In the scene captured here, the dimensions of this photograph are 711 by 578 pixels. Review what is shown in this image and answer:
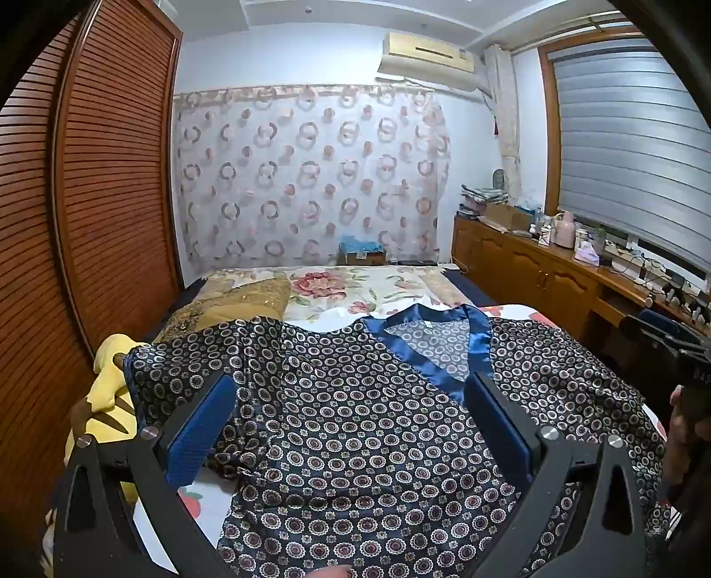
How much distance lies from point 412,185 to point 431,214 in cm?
29.1

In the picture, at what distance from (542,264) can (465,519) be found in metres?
1.554

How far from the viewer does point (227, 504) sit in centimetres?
16.7

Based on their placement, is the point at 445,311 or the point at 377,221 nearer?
the point at 445,311

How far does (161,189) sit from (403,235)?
1770mm

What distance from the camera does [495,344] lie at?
39.2cm

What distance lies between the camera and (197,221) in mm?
1883

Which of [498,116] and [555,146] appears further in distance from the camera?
[498,116]

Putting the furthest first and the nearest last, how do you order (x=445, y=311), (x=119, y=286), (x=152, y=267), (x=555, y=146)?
(x=555, y=146), (x=152, y=267), (x=119, y=286), (x=445, y=311)

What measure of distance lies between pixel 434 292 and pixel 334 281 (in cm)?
48.2

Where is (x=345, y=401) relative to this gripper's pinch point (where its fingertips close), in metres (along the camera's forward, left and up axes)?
(0.163, 0.004, -0.080)

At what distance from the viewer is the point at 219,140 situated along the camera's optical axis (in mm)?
1652

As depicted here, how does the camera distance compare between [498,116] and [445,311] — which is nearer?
[445,311]

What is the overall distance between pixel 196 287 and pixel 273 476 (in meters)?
1.220

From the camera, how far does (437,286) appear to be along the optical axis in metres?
1.316

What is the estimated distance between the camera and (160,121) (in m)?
0.804

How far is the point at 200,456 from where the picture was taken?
0.071 m

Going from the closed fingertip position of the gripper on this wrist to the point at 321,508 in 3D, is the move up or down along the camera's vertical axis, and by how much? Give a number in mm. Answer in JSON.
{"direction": "down", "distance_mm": 133}

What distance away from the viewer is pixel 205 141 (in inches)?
64.15

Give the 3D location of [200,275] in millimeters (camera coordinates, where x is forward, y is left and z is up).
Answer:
(2063, 1244, 197)

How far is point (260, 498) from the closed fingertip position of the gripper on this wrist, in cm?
14.5

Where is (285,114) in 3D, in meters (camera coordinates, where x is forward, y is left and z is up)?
(1.661, 0.468, 1.368)

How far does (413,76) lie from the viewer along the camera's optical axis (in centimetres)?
157.9

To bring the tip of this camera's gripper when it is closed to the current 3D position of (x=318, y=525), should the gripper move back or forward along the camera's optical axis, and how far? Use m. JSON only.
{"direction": "forward", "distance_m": 0.030}

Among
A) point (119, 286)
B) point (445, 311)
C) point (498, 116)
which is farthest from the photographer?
point (498, 116)

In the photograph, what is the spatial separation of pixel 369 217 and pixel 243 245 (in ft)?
3.339

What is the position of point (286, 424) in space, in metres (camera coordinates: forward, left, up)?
(0.245, 0.061, -0.122)
